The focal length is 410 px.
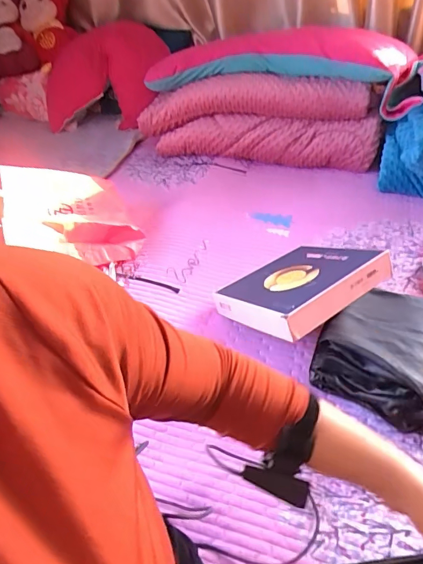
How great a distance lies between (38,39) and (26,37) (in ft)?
0.149

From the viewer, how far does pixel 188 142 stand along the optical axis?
4.307 feet

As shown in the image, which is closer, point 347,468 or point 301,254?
point 347,468

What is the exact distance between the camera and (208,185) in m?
1.251

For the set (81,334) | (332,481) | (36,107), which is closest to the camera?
(81,334)

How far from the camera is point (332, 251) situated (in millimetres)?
852

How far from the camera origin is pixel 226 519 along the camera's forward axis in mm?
583

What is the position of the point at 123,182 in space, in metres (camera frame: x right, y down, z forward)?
(-0.277, -0.314, 1.294)

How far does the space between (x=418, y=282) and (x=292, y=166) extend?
22.51 inches

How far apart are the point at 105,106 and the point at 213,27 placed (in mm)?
527

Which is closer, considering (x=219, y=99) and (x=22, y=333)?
(x=22, y=333)

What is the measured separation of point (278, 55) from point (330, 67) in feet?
0.571

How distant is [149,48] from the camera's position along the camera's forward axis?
4.519ft

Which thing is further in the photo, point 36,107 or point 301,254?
point 36,107

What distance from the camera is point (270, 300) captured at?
72.9 centimetres

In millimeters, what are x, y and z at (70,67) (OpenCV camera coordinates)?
(-523, -791, 1518)

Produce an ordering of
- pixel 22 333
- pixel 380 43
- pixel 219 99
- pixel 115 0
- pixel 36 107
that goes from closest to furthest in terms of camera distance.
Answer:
pixel 22 333 → pixel 380 43 → pixel 219 99 → pixel 115 0 → pixel 36 107

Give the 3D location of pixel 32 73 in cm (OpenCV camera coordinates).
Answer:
(-67.7, -78.6, 155.1)

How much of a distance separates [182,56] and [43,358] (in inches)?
56.19

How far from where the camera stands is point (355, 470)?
410mm

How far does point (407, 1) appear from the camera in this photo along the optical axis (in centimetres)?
123.9

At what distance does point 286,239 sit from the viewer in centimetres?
105.9

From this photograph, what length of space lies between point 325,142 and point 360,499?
98.3 cm
